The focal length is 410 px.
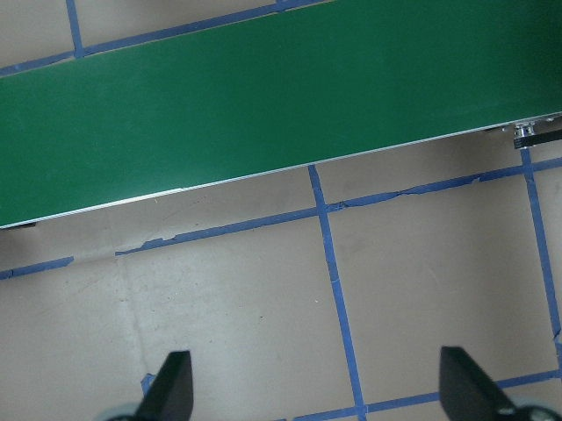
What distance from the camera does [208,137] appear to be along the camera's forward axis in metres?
0.404

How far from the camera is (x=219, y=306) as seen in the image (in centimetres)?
48.7

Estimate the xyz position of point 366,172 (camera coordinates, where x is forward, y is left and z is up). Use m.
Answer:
(0.474, -0.096, 0.044)

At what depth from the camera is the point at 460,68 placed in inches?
15.44

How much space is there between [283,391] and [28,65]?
0.497 meters

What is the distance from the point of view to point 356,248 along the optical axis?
1.569ft

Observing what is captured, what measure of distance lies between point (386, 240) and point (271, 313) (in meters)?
0.161

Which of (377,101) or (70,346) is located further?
(70,346)

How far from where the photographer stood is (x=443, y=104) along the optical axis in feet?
1.287

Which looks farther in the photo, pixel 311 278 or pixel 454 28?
pixel 311 278

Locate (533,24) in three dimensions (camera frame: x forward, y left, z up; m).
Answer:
(0.390, -0.240, 0.179)

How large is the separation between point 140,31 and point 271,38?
0.181 metres

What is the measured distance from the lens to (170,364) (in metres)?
0.133

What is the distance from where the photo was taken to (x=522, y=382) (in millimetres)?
476

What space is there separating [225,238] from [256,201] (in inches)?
2.28

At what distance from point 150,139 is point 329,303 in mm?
272

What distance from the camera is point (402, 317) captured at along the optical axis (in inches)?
18.85

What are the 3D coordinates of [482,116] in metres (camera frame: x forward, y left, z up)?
(0.390, -0.190, 0.090)

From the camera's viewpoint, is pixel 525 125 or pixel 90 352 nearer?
pixel 525 125

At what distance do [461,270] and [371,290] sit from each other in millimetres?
107

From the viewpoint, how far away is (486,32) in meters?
0.391
